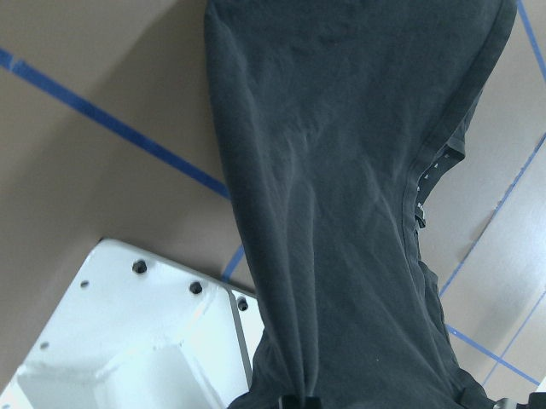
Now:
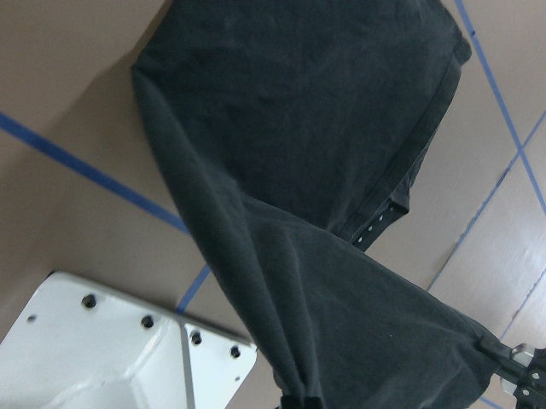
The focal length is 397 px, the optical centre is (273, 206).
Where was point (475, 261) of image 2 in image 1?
[512, 229]
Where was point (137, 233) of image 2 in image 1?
[183, 198]
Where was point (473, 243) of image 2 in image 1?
[511, 210]
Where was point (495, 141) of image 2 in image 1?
[535, 104]
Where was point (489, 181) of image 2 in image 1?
[528, 145]
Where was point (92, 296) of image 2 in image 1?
[142, 261]
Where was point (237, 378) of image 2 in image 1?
hidden
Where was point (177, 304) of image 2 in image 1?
[223, 271]
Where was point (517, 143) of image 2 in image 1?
out of view
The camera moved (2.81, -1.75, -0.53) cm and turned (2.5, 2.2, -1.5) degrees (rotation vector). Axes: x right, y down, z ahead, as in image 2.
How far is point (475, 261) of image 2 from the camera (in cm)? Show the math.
Match in image 1: (512, 229)
Lens distortion: small
Corrected for the turn = (512, 229) rotated by (-2.5, -2.2, 1.5) degrees = (492, 252)
Parallax in x = 492 - 475 = 17 px
Pixels from centre = 492 - 273 = 219 px
Depth = (focal length · move right - pixels from centre · move ahead) / parallax = (397 · 2.81 - 219 · (-0.53)) / 17 = (1115.57 - (-116.07)) / 17 = 1231.64 / 17 = 72.4 cm
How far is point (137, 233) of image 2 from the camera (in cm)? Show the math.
Match in image 1: (183, 198)
Lens distortion: small
Corrected for the turn = (183, 198) rotated by (-2.5, -2.2, 1.5) degrees = (167, 213)
Parallax in x = 167 - 137 = 30 px
Pixels from centre = 167 - 273 = -106 px
Depth = (focal length · move right - pixels from centre · move ahead) / parallax = (397 · 2.81 - (-106) · (-0.53)) / 30 = (1115.57 - 56.18) / 30 = 1059.39 / 30 = 35.3 cm
